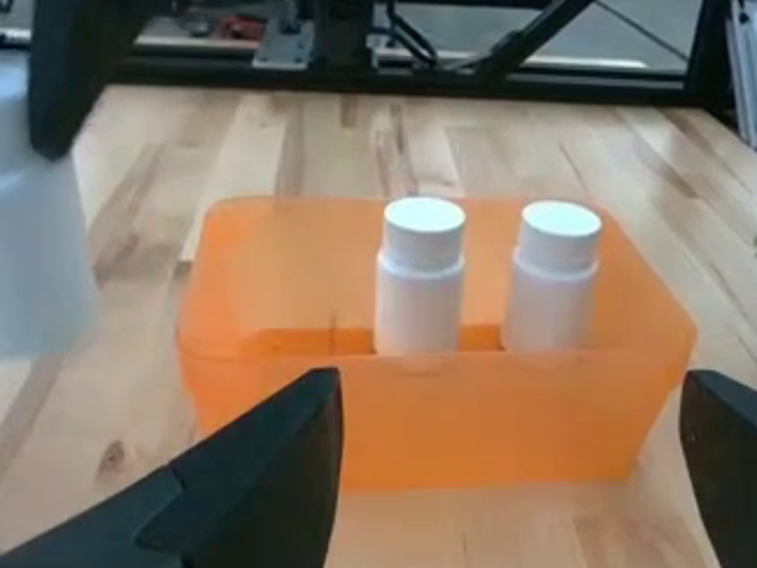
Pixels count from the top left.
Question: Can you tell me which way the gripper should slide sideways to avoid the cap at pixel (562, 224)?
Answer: Left

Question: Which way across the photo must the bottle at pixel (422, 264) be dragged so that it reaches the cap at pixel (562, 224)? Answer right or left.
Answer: Right

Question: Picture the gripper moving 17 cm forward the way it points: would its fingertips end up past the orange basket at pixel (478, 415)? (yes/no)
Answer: Yes

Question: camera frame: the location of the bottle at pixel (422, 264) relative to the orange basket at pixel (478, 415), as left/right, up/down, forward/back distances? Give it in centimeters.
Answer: 2.1 cm left, then 5.4 cm up, then 4.5 cm forward

